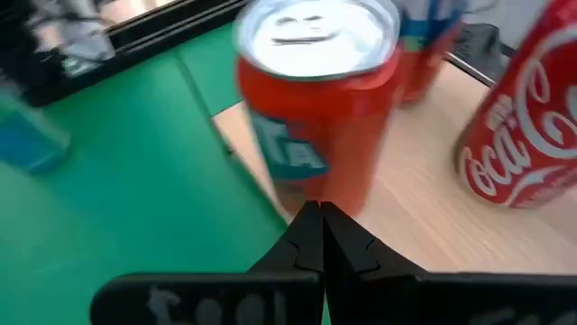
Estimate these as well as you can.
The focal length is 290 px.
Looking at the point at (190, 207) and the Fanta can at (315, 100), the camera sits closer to the Fanta can at (315, 100).
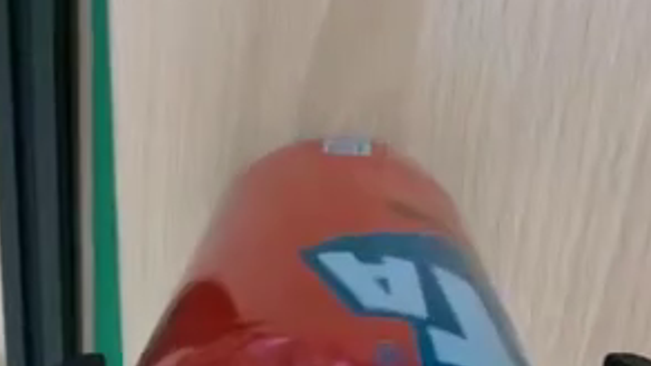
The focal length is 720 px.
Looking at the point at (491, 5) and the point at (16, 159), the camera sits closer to the point at (491, 5).
